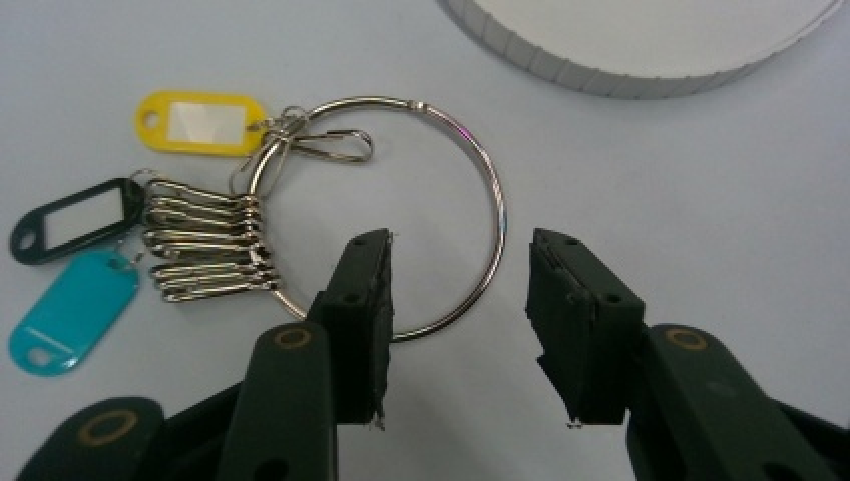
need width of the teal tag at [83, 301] 2.2 centimeters
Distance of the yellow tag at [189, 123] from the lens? 15.4 centimeters
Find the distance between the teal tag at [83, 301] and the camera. 14.5 centimeters
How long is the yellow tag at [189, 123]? 4.0 centimeters
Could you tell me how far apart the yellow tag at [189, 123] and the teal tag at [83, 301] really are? 7.0 centimeters
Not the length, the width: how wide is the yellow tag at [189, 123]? 2.2 centimeters
